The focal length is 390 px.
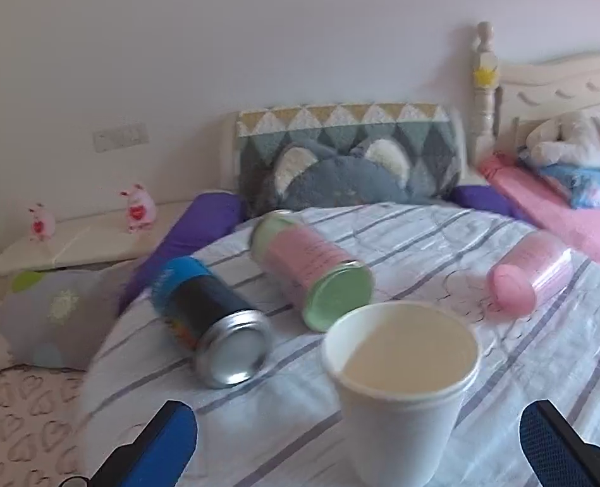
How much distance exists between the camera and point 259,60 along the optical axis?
123.5 cm

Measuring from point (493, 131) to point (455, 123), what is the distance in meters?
0.200

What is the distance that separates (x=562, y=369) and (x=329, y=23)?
1.254 metres

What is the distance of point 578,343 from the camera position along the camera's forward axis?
26.3 centimetres

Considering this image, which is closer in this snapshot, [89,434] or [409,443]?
[409,443]

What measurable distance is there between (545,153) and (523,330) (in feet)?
3.294

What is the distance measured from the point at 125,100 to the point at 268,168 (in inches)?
26.80

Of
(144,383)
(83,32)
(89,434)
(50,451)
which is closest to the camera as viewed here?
(89,434)

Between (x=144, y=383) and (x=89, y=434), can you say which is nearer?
(x=89, y=434)

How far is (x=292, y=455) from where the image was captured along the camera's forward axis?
0.216 m

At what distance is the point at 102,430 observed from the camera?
0.242 meters

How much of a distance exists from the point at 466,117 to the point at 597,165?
0.490 m

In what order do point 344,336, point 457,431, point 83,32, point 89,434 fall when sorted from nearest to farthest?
point 344,336
point 457,431
point 89,434
point 83,32

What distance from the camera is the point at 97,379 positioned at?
0.966 feet

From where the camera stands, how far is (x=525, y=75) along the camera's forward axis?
111.7 centimetres

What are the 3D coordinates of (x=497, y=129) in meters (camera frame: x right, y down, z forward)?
(0.683, -0.426, 1.220)

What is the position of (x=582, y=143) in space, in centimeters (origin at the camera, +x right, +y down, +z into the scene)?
(88.0, -35.7, 98.0)

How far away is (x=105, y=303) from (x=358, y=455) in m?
0.959

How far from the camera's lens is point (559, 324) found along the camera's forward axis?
291 mm

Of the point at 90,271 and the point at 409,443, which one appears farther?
the point at 90,271

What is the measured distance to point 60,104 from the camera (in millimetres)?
1317

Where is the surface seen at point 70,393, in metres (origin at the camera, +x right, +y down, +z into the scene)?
(-0.626, 0.366, 0.851)

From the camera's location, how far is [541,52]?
3.626ft
